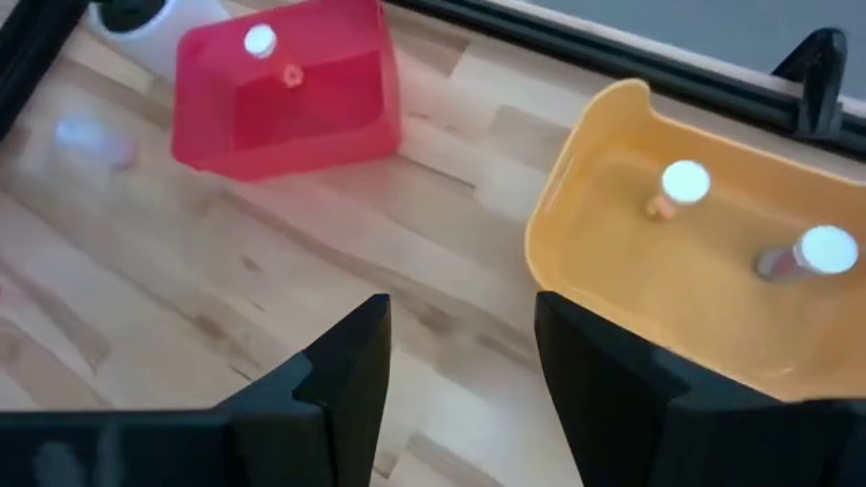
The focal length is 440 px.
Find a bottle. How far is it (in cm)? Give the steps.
Position in the image: (684, 188)
Endpoints: (661, 183), (697, 201)
Apparent span = √((697 − 661)² + (201 − 183)²) = 40 px
True span ≈ 2.3 cm
Distance = focal length × true span ÷ apparent span = 440 × 2.3 ÷ 40 = 25.3 cm
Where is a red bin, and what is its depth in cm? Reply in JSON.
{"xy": [287, 96], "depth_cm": 42.2}
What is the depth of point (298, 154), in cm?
35.7
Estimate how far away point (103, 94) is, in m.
0.481
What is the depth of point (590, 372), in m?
0.079
